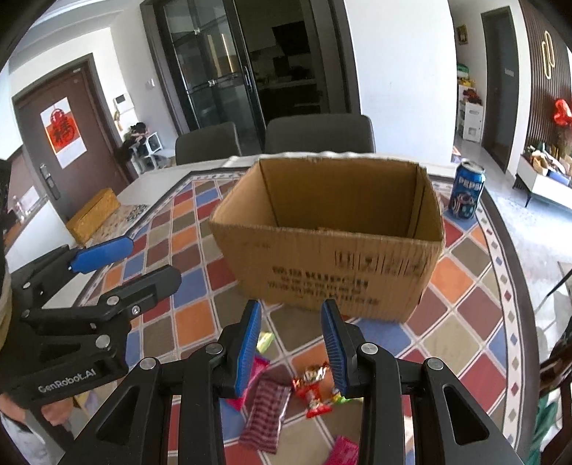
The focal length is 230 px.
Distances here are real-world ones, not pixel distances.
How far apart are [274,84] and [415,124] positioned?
265.2 centimetres

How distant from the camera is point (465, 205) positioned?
1.070ft

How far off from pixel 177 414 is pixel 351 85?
1483mm

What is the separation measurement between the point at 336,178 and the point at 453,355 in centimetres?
28.4

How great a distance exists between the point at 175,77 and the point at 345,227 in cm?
201.6

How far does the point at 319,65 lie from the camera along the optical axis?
1239 mm

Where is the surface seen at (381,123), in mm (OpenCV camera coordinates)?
(567, -660, 1167)

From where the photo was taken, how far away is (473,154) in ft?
6.573

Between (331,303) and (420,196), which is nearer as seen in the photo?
(331,303)

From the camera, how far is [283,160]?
1.023ft

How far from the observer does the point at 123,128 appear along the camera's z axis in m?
1.670

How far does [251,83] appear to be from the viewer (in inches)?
53.26

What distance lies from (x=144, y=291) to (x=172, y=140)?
7.210 feet

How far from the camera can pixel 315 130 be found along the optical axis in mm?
683

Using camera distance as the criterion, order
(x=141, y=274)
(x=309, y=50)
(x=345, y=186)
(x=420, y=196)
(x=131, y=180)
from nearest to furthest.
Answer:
(x=420, y=196)
(x=345, y=186)
(x=141, y=274)
(x=131, y=180)
(x=309, y=50)

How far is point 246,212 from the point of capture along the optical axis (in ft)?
0.997

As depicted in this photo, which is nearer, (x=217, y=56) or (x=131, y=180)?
(x=217, y=56)

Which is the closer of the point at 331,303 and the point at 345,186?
the point at 331,303

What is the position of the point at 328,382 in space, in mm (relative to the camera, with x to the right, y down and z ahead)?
(48, 170, 215)

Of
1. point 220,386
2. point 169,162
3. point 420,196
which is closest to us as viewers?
point 220,386

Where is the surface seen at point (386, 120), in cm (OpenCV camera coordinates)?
(59.0, -67.2, 114.1)

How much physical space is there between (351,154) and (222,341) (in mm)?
655

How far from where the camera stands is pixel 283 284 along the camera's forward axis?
0.261m
